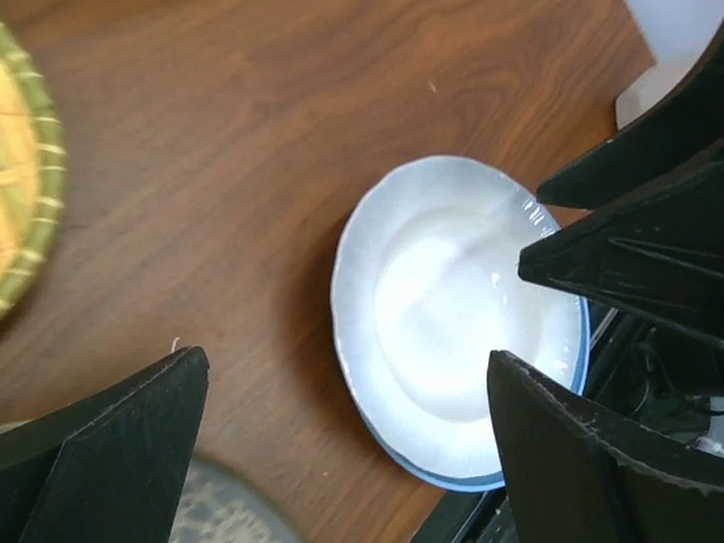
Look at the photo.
pixel column 675, row 393 further from lens than pixel column 323, row 504
Yes or no?
yes
How far is it from pixel column 468, row 94 over to pixel column 203, row 180? No need to be exact.
206 millimeters
how far pixel column 323, row 504 from pixel column 649, row 83
No need to be exact.
414 millimeters
Would you say pixel column 649, row 83 or pixel column 595, row 429 is farther from the camera?
pixel column 649, row 83
How distant is pixel column 675, row 393 from pixel column 364, row 389? No need to be exact.
289 millimeters
From where this photo was taken, how far away is pixel column 364, row 389? No need to be exact.
264 millimeters
